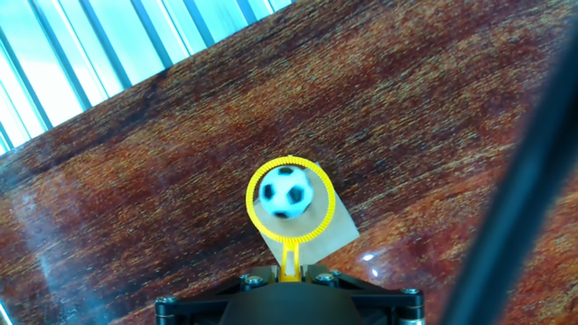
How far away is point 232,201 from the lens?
1.161 feet

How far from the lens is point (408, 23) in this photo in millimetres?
336

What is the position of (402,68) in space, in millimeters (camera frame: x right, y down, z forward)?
(91, -83, 339)

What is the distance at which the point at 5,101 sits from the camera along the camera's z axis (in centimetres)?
35.8

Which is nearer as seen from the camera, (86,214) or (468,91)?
(468,91)

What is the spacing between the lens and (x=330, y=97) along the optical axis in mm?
344

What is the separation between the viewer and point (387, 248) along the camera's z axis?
1.150 feet

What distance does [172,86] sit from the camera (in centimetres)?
34.9

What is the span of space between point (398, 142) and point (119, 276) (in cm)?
27.1

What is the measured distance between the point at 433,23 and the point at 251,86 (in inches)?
6.25

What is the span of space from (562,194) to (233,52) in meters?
0.298

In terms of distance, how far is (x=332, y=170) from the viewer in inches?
13.71

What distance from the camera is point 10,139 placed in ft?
1.181

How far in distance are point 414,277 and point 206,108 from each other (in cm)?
23.0

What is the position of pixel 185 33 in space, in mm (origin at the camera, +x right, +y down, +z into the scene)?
(-91, -114, 347)

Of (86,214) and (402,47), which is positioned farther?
(86,214)

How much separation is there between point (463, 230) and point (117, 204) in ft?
0.981

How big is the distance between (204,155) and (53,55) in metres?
0.157

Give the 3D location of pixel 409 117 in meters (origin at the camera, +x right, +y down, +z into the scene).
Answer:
(0.098, -0.042, 0.342)

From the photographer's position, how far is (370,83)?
34.1cm
